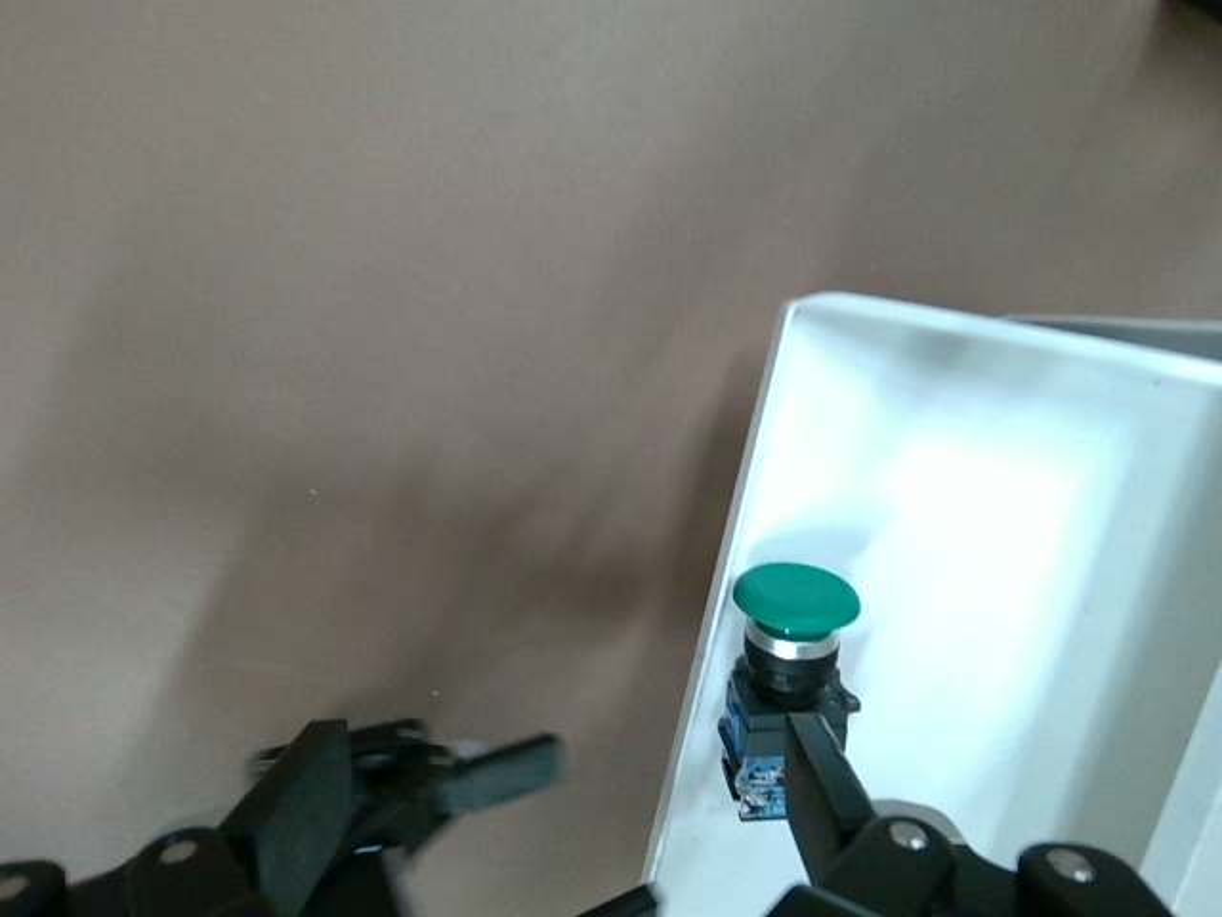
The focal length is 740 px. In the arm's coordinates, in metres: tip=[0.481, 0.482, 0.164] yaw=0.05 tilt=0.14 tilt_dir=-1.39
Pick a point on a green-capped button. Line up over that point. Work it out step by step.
Green-capped button: at (795, 600)
Spot straight below the gripper: (579, 504)
Error right in the picture ≈ 0.067 m
Error up in the picture ≈ 0.001 m
Picture right, in the arm's axes = (cos(yaw), sin(yaw)) = (cos(0.05), sin(0.05)) = (0.999, 0.050)
Picture up, in the arm's axes = (-sin(yaw), cos(yaw)) = (-0.050, 0.999)
Move = error right * picture right + error up * picture up = 0.067 * (0.999, 0.050) + 0.001 * (-0.050, 0.999) = (0.067, 0.004) m
Target = tip + move = (0.481, 0.482) + (0.067, 0.004) = (0.548, 0.486) m
Distance to move = sqrt(0.067^2 + 0.004^2) = 0.067 m
Lined up already (within 0.02 m)? 0.067 >= 0.02, so no
